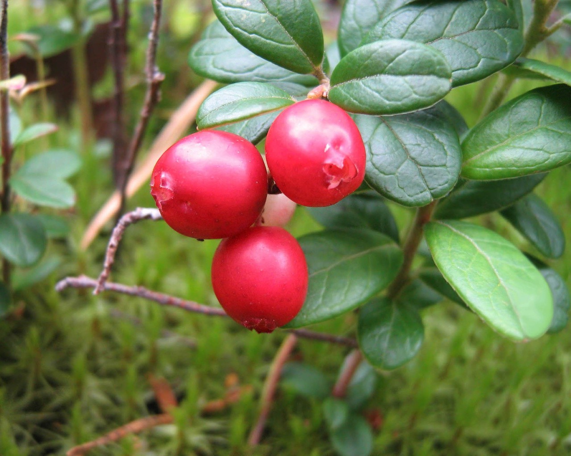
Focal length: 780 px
(1) How much distance separates the camera from the reddish brown branch at (271, 388)? Give it in inches.
Solution: 3.9 in.
(2) Could you figure out which of the dry brown stick at (185, 305) and the oval leaf at (492, 278) is farther away?
Solution: The dry brown stick.
(3) i need the depth for the red berry at (210, 185)
Give it in inches.
Solution: 2.2 in.
(4) What's the range from the camera to the green leaf at (235, 60)? Give it in inches.
Solution: 2.8 in.
(5) In this picture, how far from the camera is the spot at pixel (420, 128)? Give it in inches.
Solution: 2.5 in.
